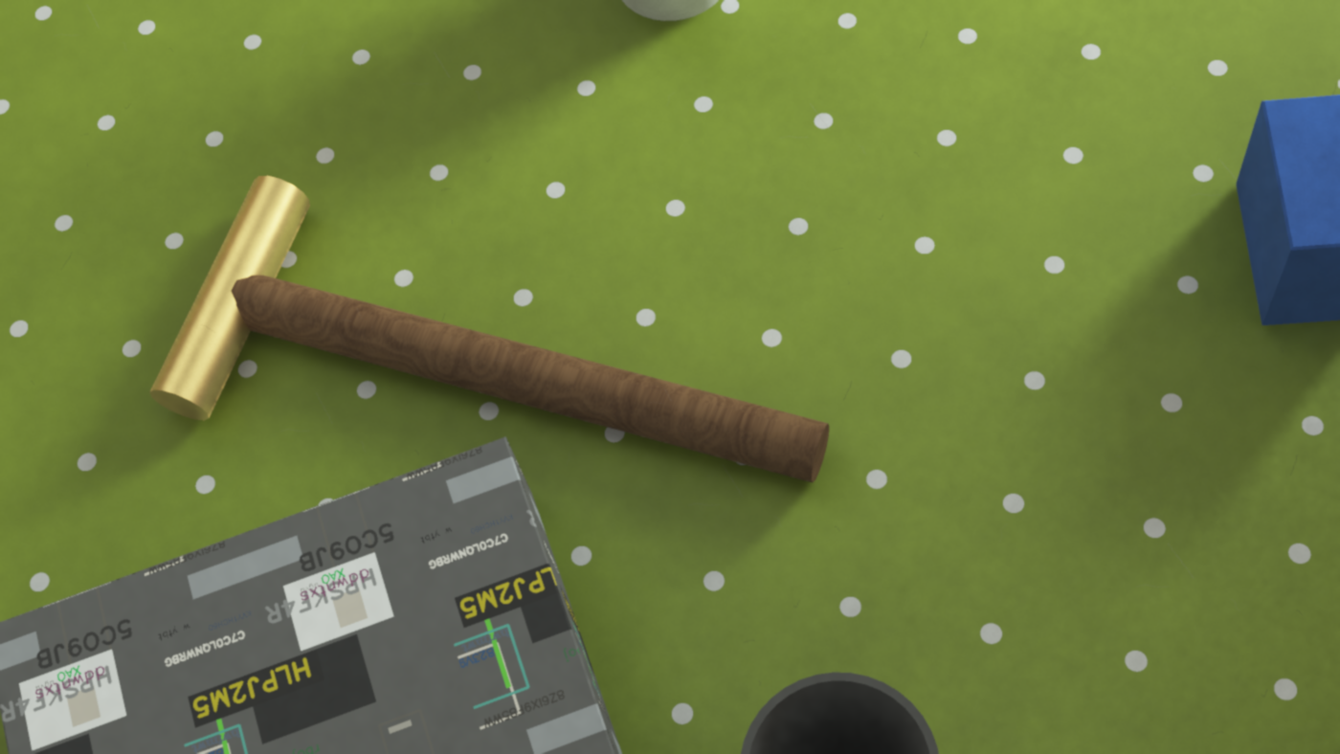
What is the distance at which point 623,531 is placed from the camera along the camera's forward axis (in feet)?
2.51

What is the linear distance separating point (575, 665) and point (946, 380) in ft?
0.68

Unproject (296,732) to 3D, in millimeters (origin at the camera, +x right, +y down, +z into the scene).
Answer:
(-136, 130, 680)

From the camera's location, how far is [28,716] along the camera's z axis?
0.69 metres

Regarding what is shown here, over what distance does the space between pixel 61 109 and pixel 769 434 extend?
0.39 meters

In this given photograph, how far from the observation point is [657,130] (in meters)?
0.85

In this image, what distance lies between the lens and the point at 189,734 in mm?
684

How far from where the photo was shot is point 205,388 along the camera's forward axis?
79.3cm

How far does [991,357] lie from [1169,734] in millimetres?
171

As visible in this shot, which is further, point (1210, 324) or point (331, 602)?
point (1210, 324)

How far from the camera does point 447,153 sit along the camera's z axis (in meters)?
0.86

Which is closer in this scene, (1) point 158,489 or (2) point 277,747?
(2) point 277,747

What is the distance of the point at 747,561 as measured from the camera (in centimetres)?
75.4

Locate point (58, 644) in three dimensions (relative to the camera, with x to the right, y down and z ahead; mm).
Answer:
(-231, 101, 705)

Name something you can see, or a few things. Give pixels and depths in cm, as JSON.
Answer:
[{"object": "hammer", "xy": [447, 354], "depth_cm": 78.2}]

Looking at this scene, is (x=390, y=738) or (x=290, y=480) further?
(x=290, y=480)

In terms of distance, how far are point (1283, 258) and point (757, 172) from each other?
0.756ft

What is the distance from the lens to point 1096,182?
2.666 feet
